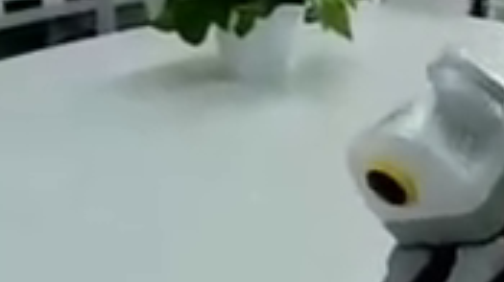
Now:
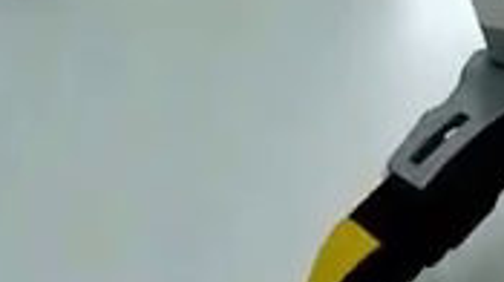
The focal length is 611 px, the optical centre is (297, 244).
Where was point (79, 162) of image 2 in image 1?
[205, 245]
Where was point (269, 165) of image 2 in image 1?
[323, 255]
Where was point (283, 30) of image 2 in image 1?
hidden
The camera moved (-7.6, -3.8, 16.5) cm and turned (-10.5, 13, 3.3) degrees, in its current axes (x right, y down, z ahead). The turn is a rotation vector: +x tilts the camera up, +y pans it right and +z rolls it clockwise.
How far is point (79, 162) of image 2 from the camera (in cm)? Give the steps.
In image 1: (205, 245)
Lens distortion: too large to triangulate
Estimated depth ≈ 28.7 cm
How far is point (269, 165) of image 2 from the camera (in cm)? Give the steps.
In image 1: (323, 255)
Lens distortion: small
With the camera's turn undone = (323, 255) rotated by (10.5, -13, -3.3) degrees = (179, 143)
Shift in x = 179 - 269 = -90 px
Pixels from centre = 179 - 297 = -118 px
Depth = (focal length · move right - pixels from centre · move ahead) / shift = (611 · (-7.6) - (-118) · 16.5) / (-90) = (-4643.6 - (-1947)) / (-90) = -2696.6 / (-90) = 30.0 cm
